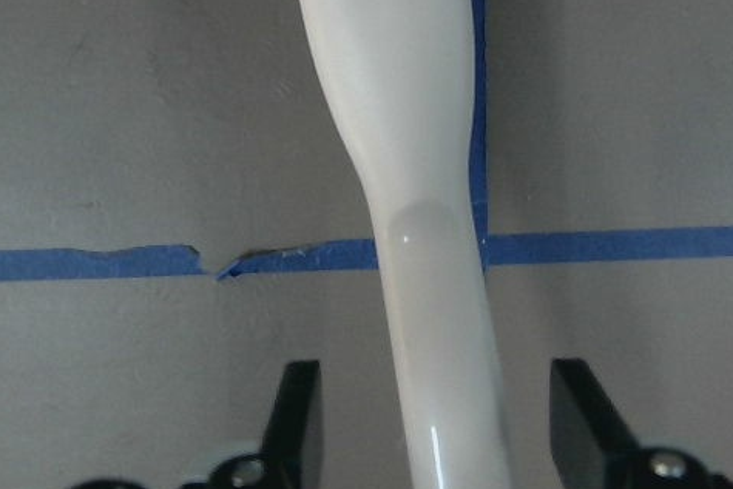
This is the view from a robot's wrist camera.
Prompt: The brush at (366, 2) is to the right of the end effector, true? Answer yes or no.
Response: no

